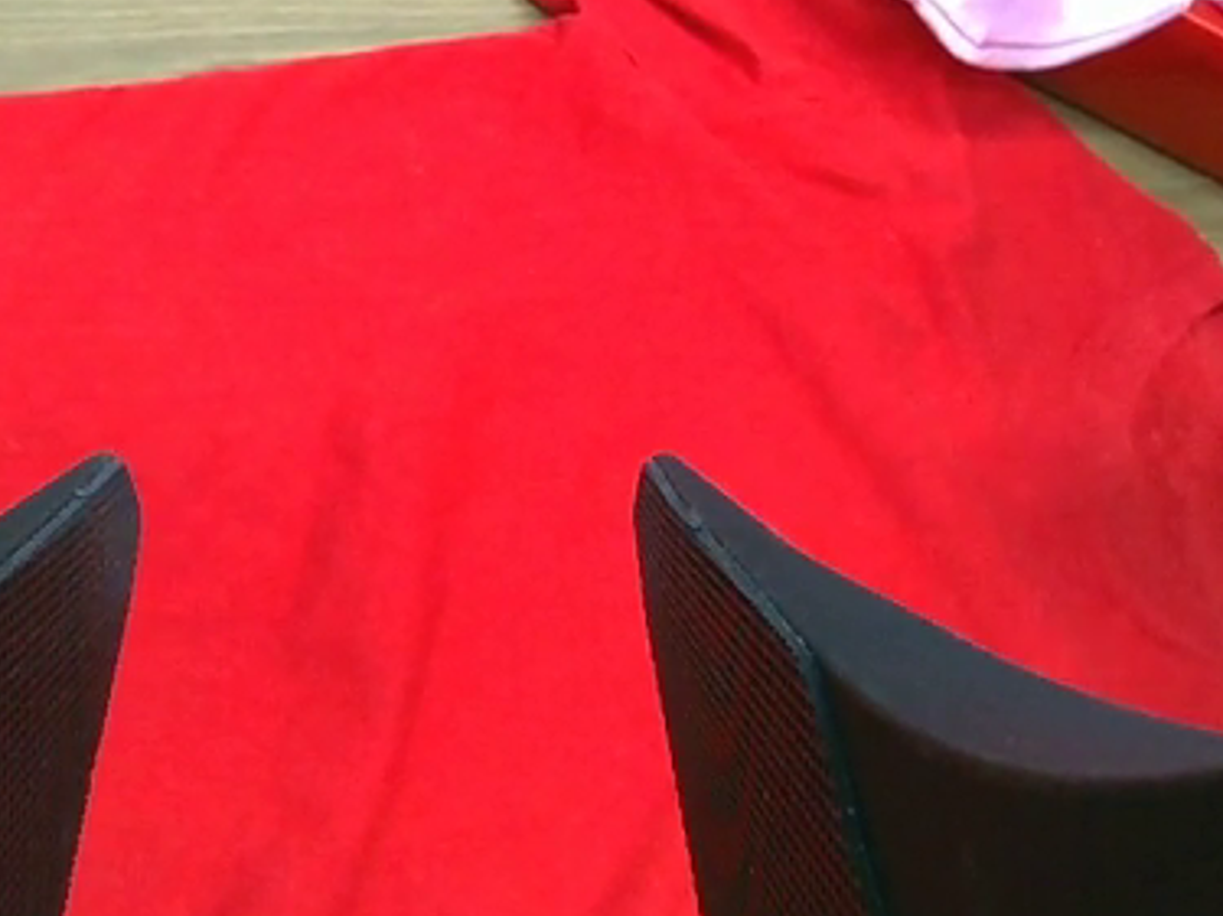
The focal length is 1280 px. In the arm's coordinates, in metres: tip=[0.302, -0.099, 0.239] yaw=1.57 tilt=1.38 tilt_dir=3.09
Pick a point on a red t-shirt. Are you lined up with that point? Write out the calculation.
Red t-shirt: at (383, 311)
Spot straight below the gripper: (178, 782)
Offset right in the image ≈ 0.052 m
Offset up in the image ≈ 0.147 m
Image right, in the arm's axes = (cos(yaw), sin(yaw)) = (cos(1.57), sin(1.57)) = (0.001, 1.000)
Image up, in the arm's axes = (-sin(yaw), cos(yaw)) = (-1.000, 0.001)
Move = offset right * image right + offset up * image up = 0.052 * (0.001, 1.000) + 0.147 * (-1.000, 0.001) = (-0.147, 0.052) m
Target = tip + move = (0.302, -0.099) + (-0.147, 0.052) = (0.155, -0.047) m
Distance to move = sqrt((-0.147)^2 + 0.052^2) = 0.156 m
Lined up (within 0.02 m)? 0.156 >= 0.02, so no
